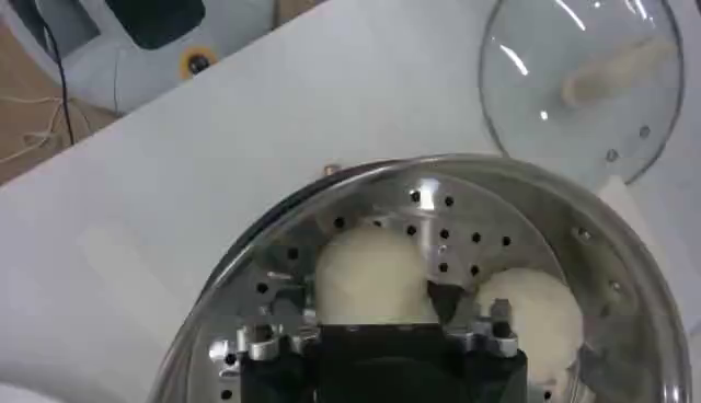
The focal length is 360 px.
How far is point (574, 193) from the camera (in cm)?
17.8
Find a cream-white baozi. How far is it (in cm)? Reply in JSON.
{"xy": [370, 274], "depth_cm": 19.5}
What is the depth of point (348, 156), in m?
0.378
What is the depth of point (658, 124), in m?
0.445
